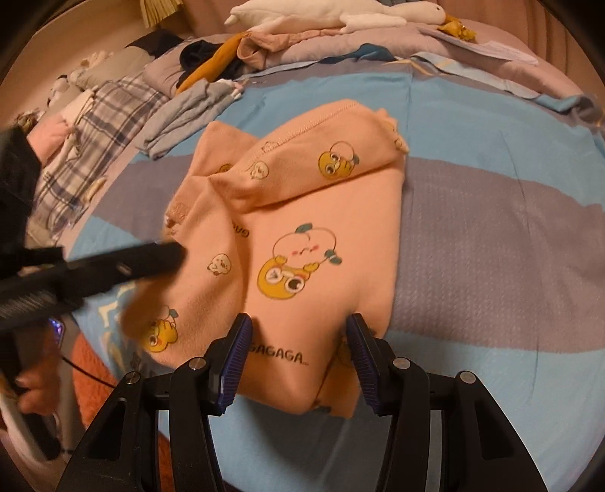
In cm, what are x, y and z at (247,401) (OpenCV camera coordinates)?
(-3.5, 9.1, 12.8)

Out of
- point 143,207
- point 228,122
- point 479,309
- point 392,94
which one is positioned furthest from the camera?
point 228,122

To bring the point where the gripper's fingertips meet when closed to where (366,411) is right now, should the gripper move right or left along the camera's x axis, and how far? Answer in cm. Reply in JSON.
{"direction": "right", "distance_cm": 3.6}

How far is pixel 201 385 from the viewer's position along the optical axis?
66 millimetres

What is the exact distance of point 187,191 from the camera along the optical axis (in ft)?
0.447

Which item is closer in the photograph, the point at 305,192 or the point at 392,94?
the point at 305,192

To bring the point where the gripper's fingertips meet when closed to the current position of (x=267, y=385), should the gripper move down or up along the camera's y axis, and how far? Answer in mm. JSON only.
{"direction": "down", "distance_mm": 26}

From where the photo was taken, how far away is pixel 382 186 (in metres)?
0.143

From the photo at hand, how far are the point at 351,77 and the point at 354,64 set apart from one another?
0.316 ft

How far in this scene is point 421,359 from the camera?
113mm

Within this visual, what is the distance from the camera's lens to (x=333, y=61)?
379mm

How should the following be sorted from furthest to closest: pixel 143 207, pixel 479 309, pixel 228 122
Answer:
pixel 228 122 > pixel 143 207 > pixel 479 309

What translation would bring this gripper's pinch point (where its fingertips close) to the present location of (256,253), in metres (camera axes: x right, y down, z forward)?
(-0.029, -0.041, 0.014)

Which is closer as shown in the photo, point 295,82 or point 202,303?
point 202,303

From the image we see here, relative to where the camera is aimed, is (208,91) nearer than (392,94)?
No

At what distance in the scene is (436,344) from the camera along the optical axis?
11.4cm

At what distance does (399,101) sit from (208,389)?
1.179ft

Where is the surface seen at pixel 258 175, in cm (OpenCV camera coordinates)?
(-2.6, -5.2, 13.4)

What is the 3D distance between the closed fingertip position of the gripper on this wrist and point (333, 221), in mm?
62

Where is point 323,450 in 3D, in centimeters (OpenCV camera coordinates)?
(1.2, 11.1, 10.2)

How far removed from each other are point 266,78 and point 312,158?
51.5cm

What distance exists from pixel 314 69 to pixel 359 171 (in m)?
0.426

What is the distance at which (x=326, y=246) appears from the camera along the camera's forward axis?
13.0 cm

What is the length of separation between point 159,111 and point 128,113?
44.6 cm

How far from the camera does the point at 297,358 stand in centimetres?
10.7

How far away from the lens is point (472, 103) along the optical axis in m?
0.213

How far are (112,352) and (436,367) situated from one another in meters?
0.293
